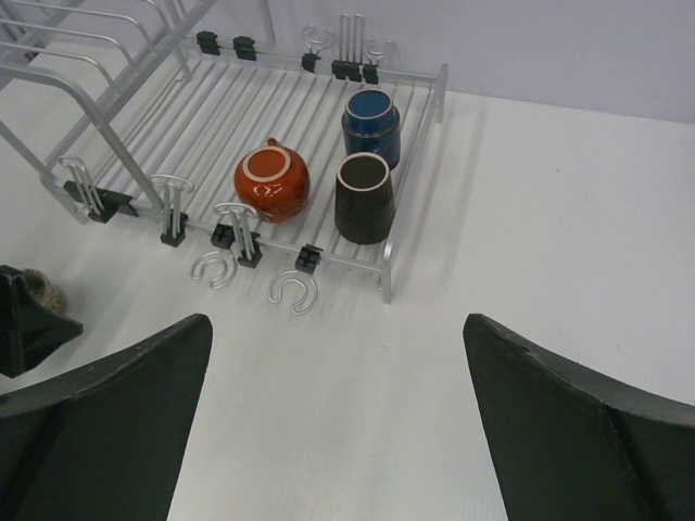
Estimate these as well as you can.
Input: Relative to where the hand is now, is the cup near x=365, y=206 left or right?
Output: Right
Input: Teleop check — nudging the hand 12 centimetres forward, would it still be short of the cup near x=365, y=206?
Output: Yes
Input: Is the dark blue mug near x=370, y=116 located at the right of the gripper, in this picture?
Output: Yes
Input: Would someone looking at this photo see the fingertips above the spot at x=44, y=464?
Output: Yes
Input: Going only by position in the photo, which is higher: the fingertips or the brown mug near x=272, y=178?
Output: The brown mug near x=272, y=178
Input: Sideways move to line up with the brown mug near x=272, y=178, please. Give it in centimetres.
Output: Left by 7.3 centimetres
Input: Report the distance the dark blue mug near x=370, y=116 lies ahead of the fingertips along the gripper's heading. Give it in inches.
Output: Roughly 12.6 inches
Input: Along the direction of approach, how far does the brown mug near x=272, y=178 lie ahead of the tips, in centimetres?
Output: Roughly 26.8 centimetres
